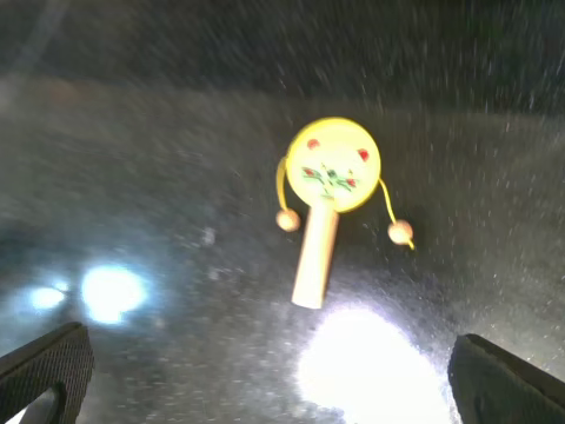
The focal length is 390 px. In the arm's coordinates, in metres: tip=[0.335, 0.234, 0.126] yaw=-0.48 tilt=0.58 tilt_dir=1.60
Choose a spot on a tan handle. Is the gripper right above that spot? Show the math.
Tan handle: pixel (313, 272)
Going straight down, the gripper lands at: (341, 276)
Gap right in the picture ≈ -0.011 m
Gap up in the picture ≈ 0.003 m
Picture right, in the arm's axes = (cos(yaw), sin(yaw)) = (cos(-0.48), sin(-0.48)) = (0.887, -0.462)
Picture up, in the arm's axes = (-sin(yaw), cos(yaw)) = (0.462, 0.887)
Move = gap right × picture right + gap up × picture up = -0.011 × (0.887, -0.462) + 0.003 × (0.462, 0.887) = (-0.008, 0.008) m
Target = tip + move = (0.335, 0.234) + (-0.008, 0.008) = (0.327, 0.242) m
Length of the move = √((-0.008)² + 0.008²) = 0.011 m
Lined up (within 0.02 m)? 0.011 < 0.02, so yes
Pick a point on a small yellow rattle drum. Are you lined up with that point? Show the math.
Small yellow rattle drum: pixel (328, 165)
Going straight down, the gripper lands at: (341, 276)
Gap right in the picture ≈ -0.005 m
Gap up in the picture ≈ 0.057 m
Picture right, in the arm's axes = (cos(yaw), sin(yaw)) = (cos(-0.48), sin(-0.48)) = (0.887, -0.462)
Picture up, in the arm's axes = (-sin(yaw), cos(yaw)) = (0.462, 0.887)
Move = gap right × picture right + gap up × picture up = -0.005 × (0.887, -0.462) + 0.057 × (0.462, 0.887) = (0.022, 0.053) m
Target = tip + move = (0.335, 0.234) + (0.022, 0.053) = (0.357, 0.287) m
Length of the move = √(0.022² + 0.053²) = 0.057 m
Lined up (within 0.02 m)? 0.057 ≥ 0.02, so no
